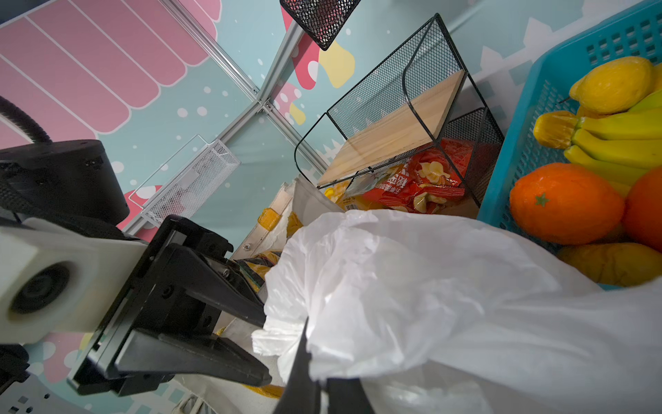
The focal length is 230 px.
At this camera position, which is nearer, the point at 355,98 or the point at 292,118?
the point at 355,98

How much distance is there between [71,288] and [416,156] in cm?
40.1

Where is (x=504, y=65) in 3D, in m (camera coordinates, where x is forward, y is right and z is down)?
(0.377, 0.293, -0.202)

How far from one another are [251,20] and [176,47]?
0.30 m

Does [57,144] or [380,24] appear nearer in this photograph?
[57,144]

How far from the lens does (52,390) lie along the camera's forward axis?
547 millimetres

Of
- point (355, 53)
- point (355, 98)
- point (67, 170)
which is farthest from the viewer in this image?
point (355, 98)

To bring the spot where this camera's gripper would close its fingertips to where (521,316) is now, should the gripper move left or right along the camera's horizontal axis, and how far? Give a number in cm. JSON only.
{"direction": "right", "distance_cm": 5.7}

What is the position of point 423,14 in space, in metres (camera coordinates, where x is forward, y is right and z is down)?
(0.394, 0.167, -0.293)

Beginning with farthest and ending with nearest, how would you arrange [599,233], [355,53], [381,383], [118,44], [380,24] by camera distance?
[118,44], [355,53], [380,24], [599,233], [381,383]

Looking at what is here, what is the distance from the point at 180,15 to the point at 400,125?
805 millimetres

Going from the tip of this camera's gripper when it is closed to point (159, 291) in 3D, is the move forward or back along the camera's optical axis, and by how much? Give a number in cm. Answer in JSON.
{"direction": "forward", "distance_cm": 4.6}

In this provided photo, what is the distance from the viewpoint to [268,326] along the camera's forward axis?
0.12 meters

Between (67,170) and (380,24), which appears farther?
(380,24)

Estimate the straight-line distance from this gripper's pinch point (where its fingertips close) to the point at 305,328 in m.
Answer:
0.01

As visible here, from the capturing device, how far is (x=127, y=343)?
127mm

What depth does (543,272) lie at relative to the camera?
73mm

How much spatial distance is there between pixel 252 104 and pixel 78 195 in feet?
2.34

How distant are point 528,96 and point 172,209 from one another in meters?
0.73

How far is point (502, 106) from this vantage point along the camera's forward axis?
1.381 ft

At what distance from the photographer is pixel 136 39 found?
69.2 centimetres

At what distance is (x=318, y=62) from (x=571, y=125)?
515mm

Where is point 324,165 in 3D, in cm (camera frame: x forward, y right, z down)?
(92.8, -0.3, -12.1)

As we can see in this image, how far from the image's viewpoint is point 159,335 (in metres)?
0.13

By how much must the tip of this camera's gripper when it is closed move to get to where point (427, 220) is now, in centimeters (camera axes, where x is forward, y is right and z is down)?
(1.5, 4.9, -4.1)

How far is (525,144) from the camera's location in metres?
0.27

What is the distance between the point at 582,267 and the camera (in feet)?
0.60
